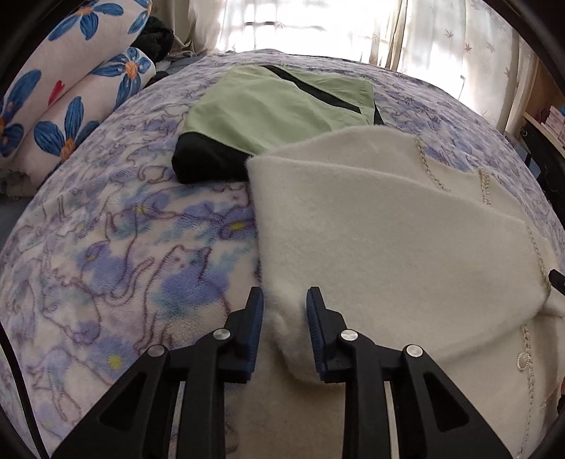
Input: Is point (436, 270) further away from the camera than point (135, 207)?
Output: no
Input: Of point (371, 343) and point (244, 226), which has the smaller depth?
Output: point (371, 343)
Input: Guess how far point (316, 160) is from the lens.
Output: 7.9 inches
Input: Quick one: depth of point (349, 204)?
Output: 6.9 inches
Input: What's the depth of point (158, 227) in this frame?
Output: 7.2 inches
